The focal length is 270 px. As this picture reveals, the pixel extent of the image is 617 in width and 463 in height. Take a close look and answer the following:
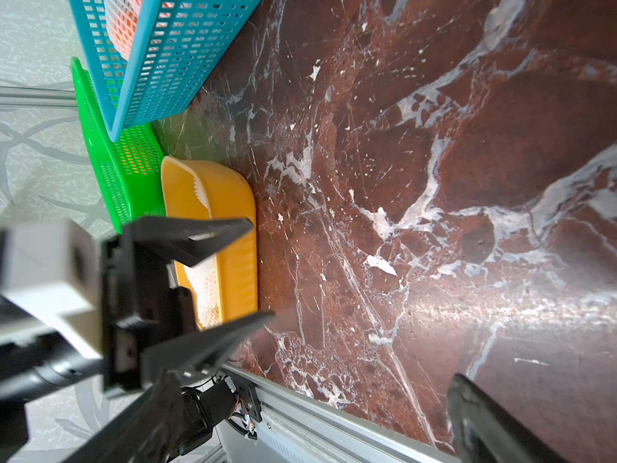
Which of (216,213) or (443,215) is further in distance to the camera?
(216,213)

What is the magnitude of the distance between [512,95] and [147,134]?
0.61 m

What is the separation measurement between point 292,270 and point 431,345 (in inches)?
6.43

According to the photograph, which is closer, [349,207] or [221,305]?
[349,207]

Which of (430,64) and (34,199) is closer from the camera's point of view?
(430,64)

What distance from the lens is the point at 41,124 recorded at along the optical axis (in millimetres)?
698

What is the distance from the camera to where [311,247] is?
278 mm

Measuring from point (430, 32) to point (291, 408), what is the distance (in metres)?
0.44

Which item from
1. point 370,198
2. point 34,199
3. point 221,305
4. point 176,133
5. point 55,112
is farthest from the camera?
point 55,112

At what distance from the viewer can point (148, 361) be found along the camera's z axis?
0.519ft

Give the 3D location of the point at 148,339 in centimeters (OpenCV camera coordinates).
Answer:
(-11.2, 7.0, 18.8)

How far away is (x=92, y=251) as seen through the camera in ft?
0.48

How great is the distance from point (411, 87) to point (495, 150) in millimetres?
62

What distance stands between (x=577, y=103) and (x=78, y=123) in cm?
100.6

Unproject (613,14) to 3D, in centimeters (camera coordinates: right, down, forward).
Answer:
(12.3, -8.1, 10.6)

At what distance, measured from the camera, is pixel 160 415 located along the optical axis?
0.08m

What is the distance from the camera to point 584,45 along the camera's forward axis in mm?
113

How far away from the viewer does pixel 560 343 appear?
0.14m

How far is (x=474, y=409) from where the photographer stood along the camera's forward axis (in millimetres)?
78

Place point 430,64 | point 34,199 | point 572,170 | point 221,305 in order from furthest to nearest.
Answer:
point 34,199, point 221,305, point 430,64, point 572,170

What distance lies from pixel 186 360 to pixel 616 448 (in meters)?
0.24

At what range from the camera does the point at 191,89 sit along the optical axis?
1.174 feet

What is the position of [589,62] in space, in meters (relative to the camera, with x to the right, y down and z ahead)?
(0.121, -0.068, 0.113)
